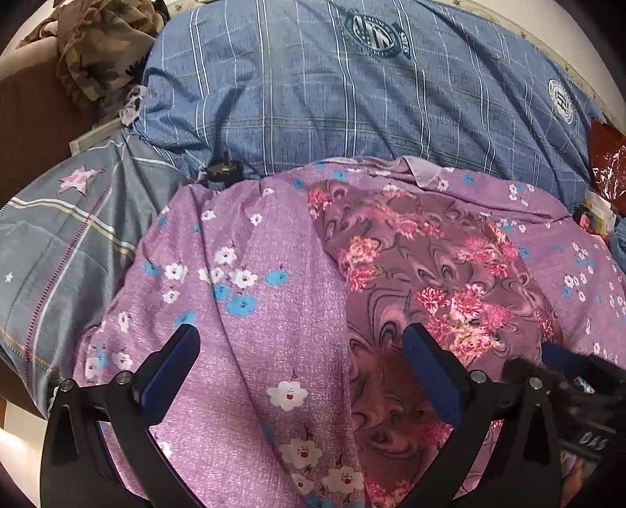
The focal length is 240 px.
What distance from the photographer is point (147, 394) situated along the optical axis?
56mm

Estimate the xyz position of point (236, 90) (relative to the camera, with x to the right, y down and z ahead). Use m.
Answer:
(-0.115, -0.288, 0.334)

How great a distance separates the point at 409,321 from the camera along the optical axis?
0.420 ft

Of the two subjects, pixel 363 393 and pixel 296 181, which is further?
pixel 296 181

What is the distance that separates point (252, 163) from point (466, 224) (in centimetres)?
33.9

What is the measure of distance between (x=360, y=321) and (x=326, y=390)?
0.176 feet

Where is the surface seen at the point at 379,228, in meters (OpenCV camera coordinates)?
(0.056, -0.021, 0.170)

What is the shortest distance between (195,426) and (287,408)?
0.066 m

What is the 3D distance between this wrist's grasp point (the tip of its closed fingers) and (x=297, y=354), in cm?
4.6

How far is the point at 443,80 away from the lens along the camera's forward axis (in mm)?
285

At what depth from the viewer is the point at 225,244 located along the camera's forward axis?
244 mm

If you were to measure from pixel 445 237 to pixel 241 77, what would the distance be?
15.83 inches

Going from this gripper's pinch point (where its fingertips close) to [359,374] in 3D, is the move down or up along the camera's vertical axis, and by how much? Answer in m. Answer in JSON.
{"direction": "down", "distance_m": 0.033}

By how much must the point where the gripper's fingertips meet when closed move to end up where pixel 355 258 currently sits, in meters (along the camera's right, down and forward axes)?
(0.036, -0.034, 0.031)

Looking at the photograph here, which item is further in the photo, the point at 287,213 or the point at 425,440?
the point at 287,213

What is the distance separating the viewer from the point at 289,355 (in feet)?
0.528

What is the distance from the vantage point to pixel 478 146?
0.309 metres

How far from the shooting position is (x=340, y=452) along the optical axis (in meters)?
0.112

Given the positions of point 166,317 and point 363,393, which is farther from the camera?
point 166,317

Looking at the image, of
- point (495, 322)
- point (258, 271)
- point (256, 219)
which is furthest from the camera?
point (256, 219)

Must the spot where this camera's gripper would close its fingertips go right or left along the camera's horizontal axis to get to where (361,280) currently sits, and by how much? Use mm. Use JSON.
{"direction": "right", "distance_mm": 37}

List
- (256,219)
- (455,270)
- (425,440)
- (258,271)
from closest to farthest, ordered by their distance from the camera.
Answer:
(425,440)
(455,270)
(258,271)
(256,219)

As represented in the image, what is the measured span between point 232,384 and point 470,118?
0.500 metres

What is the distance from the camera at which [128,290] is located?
19.9 cm

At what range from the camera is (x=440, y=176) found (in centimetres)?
32.6

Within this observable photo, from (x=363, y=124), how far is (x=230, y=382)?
40.6 cm

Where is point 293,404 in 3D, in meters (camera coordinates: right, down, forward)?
(-0.007, 0.096, 0.135)
